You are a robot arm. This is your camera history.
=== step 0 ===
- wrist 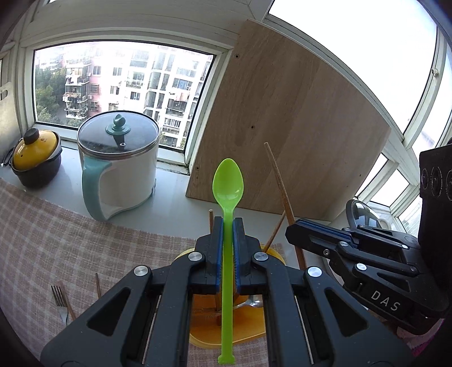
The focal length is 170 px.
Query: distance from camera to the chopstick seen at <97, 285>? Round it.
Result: 19 cm.
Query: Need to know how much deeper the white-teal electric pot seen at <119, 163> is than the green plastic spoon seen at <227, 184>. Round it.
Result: 9 cm.
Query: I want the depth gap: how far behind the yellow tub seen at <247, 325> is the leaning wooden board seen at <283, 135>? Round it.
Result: 17 cm.
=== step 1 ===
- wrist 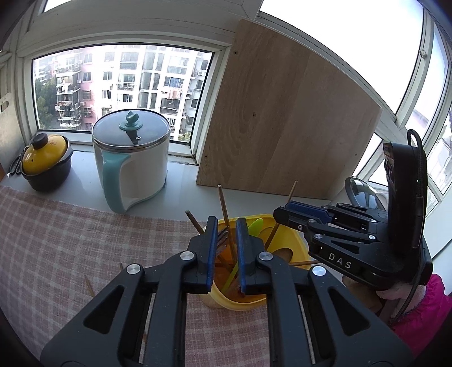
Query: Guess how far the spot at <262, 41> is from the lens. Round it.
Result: 27 cm.
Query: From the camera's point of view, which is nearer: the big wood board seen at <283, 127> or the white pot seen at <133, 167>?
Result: The white pot.
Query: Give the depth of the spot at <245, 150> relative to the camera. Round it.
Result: 41 cm.
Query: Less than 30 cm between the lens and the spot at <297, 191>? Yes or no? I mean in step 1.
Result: No.
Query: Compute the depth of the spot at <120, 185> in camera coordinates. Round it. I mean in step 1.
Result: 25 cm.
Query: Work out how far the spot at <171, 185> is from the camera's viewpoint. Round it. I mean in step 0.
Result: 42 cm.
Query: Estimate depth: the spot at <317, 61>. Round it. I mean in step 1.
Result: 30 cm.
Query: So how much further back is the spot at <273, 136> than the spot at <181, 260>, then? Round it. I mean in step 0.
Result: 28 cm.
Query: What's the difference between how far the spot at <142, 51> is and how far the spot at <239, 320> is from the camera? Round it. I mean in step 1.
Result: 9 cm.
